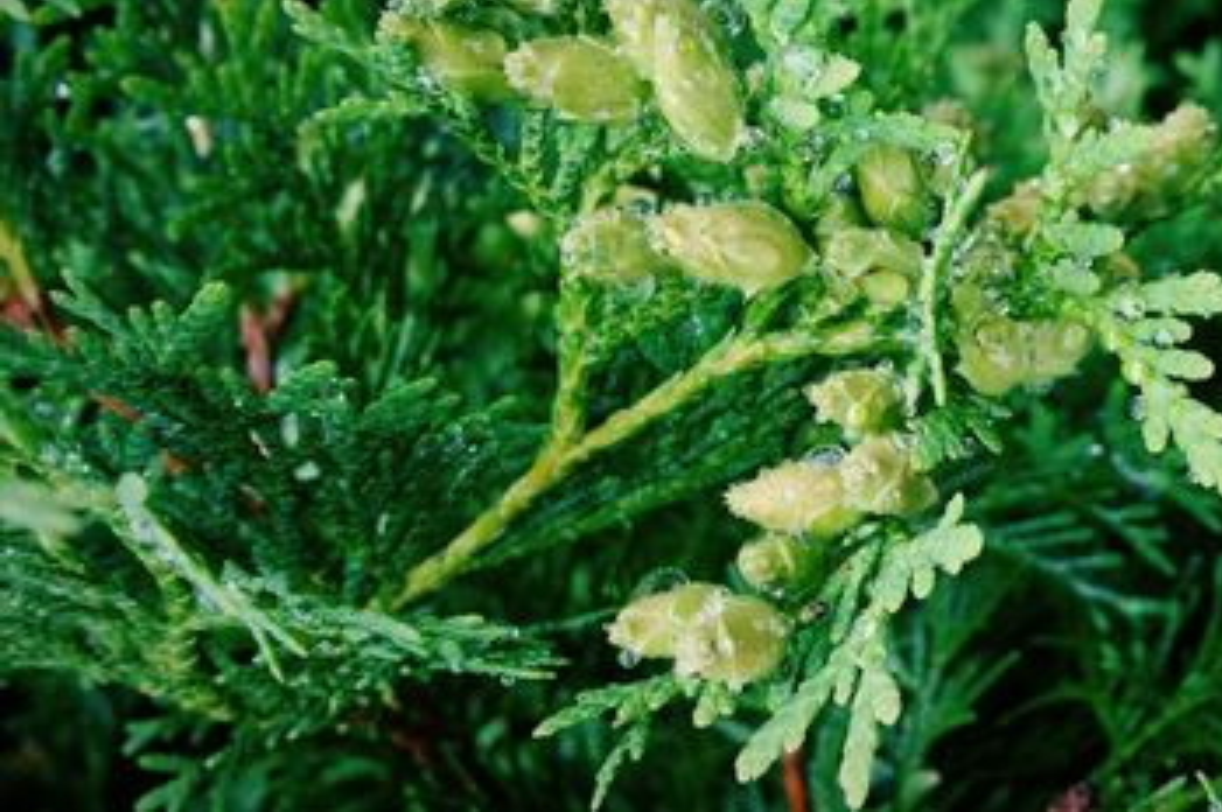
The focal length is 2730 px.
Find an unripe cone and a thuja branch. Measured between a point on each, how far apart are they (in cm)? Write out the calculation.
Unripe cone: at (677, 64), depth ≈ 13.5 cm
Thuja branch: at (628, 428), depth ≈ 14.5 cm
Offset in the image plane ≈ 1.9 cm
Depth offset = 14.5 − 13.5 = 1.0 cm
Distance = √(offset in the image plane² + depth offset²) = √(1.9² + 1.0²) = 2.1 cm
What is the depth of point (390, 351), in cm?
16.4
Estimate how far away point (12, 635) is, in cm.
14.2
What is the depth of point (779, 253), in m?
0.138
